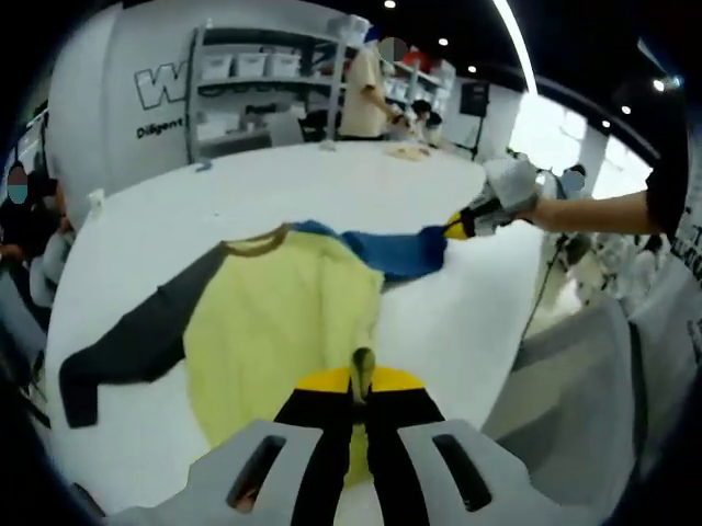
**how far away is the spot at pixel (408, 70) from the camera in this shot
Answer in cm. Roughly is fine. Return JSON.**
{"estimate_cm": 261}

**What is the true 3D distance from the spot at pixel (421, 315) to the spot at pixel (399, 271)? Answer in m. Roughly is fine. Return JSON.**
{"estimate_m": 0.09}

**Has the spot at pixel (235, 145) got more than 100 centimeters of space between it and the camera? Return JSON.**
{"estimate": true}

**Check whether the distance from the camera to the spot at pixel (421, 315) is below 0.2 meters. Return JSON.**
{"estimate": false}

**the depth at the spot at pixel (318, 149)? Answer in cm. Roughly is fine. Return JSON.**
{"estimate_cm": 104}

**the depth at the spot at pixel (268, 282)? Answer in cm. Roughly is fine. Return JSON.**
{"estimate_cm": 32}

